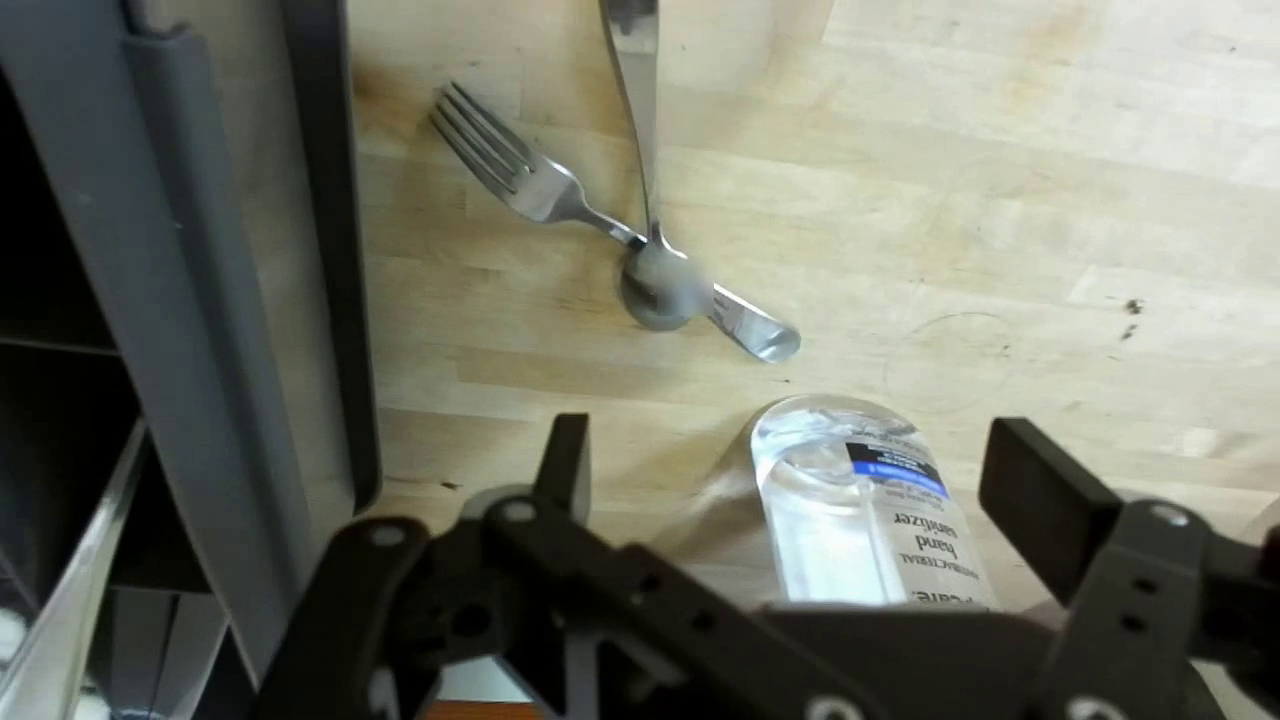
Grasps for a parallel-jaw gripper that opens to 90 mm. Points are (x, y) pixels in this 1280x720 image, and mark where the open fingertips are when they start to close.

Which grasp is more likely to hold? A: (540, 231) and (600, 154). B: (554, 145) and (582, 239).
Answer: A

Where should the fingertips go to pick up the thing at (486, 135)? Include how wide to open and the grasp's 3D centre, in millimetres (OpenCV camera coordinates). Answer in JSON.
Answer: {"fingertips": [[504, 217], [572, 126]], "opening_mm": 49, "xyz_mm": [-42, -75, 289]}

